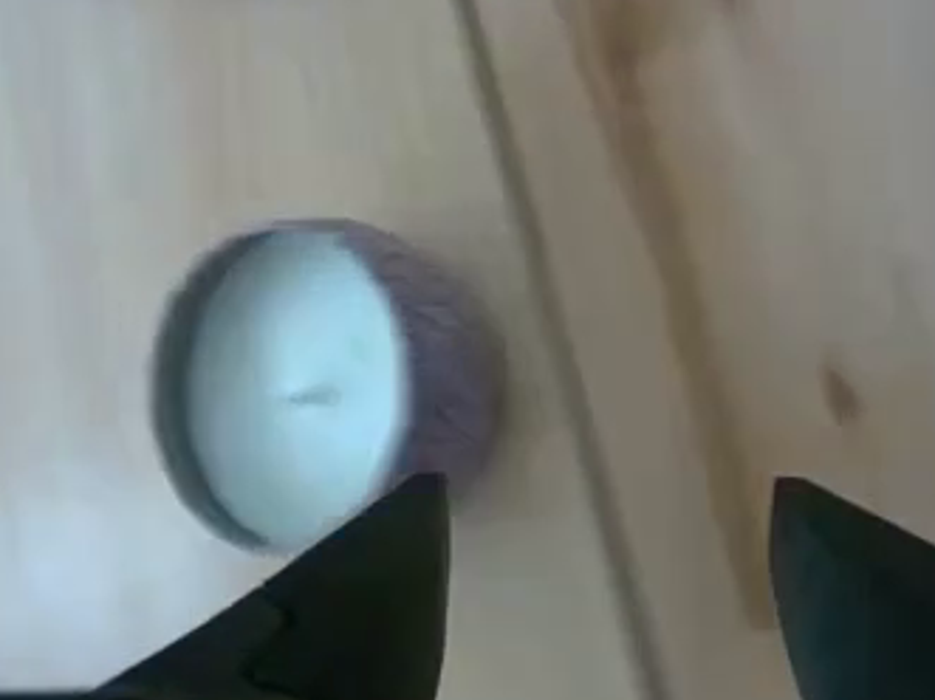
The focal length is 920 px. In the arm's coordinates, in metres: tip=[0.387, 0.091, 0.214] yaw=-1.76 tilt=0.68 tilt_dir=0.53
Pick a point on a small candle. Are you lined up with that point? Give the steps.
Small candle: at (329, 385)
Where the gripper would land, going straight down: (875, 500)
Offset right in the picture ≈ -0.065 m
Offset up in the picture ≈ 0.022 m
Picture right, in the arm's axes = (cos(yaw), sin(yaw)) = (cos(-1.76), sin(-1.76)) = (-0.188, -0.982)
Picture up, in the arm's axes = (-sin(yaw), cos(yaw)) = (0.982, -0.188)
Move = offset right * picture right + offset up * picture up = -0.065 * (-0.188, -0.982) + 0.022 * (0.982, -0.188) = (0.034, 0.060) m
Goal = tip + move = (0.387, 0.091) + (0.034, 0.060) = (0.421, 0.151) m
Distance to move = sqrt(0.034^2 + 0.060^2) = 0.069 m
Lined up (within 0.02 m)? 0.069 >= 0.02, so no
